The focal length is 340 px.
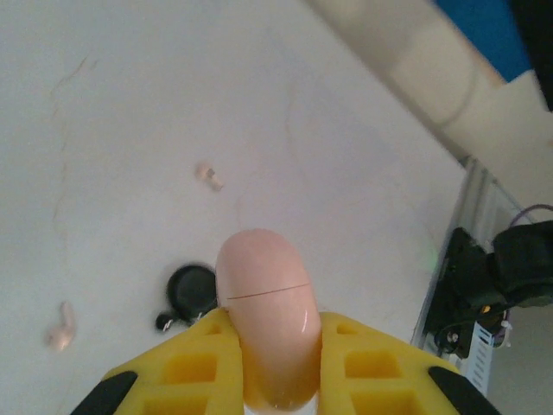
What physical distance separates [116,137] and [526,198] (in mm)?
743

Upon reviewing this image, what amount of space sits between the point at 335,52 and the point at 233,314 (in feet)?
1.974

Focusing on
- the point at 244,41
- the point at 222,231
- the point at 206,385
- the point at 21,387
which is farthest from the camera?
the point at 244,41

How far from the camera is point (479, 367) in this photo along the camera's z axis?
1.456 feet

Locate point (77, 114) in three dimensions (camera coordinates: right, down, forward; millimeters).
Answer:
(-193, -88, 325)

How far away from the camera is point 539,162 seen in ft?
2.042

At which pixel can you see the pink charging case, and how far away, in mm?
(266, 328), 72 mm

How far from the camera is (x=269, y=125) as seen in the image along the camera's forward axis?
17.37 inches

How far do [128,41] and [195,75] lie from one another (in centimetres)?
8.3

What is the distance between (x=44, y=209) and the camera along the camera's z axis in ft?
0.914

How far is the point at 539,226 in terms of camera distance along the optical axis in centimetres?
38.0

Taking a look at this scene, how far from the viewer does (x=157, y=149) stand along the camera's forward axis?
35.1 cm

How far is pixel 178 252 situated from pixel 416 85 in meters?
0.563

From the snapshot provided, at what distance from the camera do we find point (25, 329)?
0.794 ft

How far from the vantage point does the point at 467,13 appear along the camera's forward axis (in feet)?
1.789

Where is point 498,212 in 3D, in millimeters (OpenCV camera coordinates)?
(419, 13, 636)

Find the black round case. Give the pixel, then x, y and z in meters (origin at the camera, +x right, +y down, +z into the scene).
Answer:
(191, 289), at (-0.074, 0.072, 0.291)

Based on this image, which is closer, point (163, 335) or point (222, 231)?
point (163, 335)

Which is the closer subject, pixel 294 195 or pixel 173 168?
pixel 173 168
